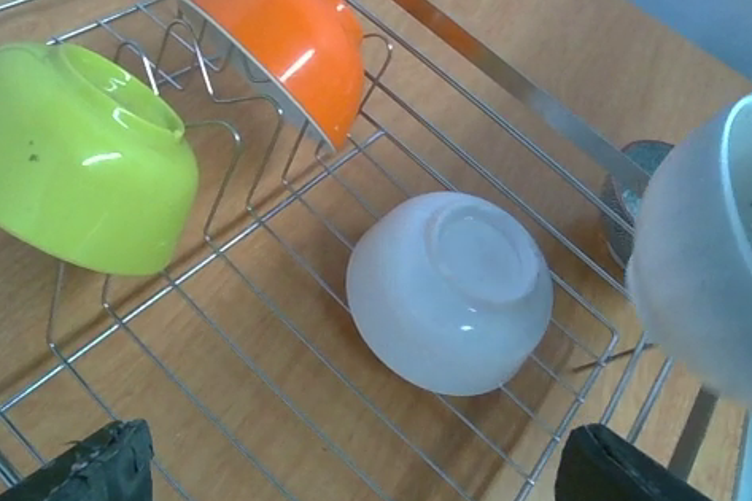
The tool-frame vertical offset from the gripper line to the lime-yellow bowl @ column 46, row 137 comes out to 0.4 inches up.
Relative to the end effector, the lime-yellow bowl @ column 46, row 137 falls on the left.
The displacement from the fingertips to the rack @ column 329, row 492 in the end-effector frame is 0.5 inches left, 6.6 inches down and 5.6 inches forward.
Distance from the fingertips to the white bowl @ column 449, row 288: 8.0 inches.
In the pointing direction, the distance still to close between the jaws and the lime-yellow bowl @ column 46, row 137 is 5.4 inches.
